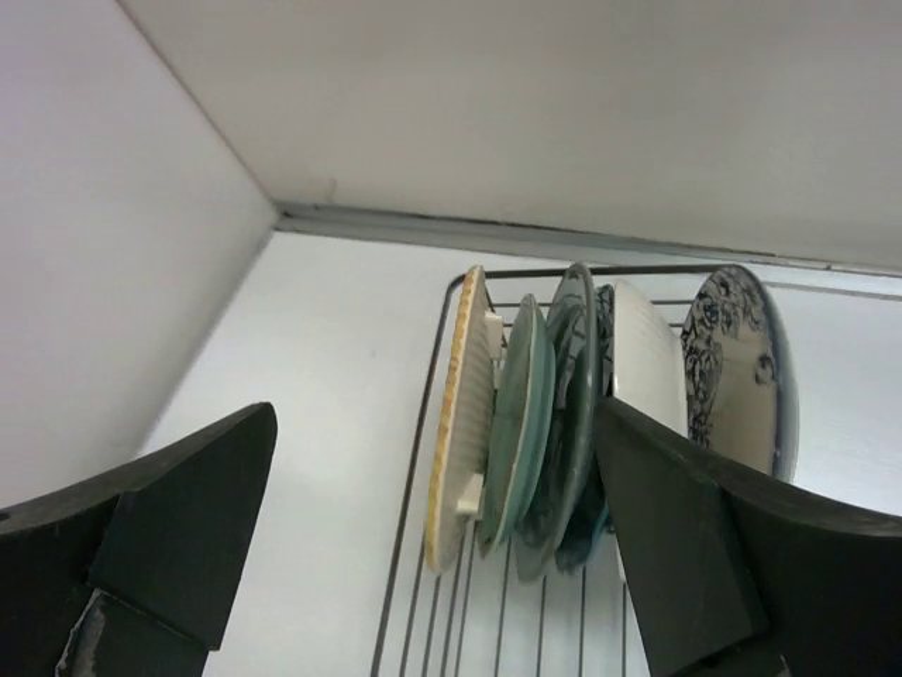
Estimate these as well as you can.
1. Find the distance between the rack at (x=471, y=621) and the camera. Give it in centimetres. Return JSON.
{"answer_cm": 44.1}
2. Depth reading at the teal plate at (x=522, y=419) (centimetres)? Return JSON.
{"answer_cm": 32.2}
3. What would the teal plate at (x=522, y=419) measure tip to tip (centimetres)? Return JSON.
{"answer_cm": 14.3}
